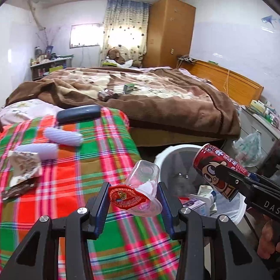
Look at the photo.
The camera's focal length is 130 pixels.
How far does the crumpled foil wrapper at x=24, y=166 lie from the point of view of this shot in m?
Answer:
0.186 m.
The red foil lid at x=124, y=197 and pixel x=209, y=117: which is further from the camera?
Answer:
Pixel x=209, y=117.
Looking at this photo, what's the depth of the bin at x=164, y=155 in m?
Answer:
0.293 m.
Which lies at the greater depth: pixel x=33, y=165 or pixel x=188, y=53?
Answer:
Pixel x=188, y=53.
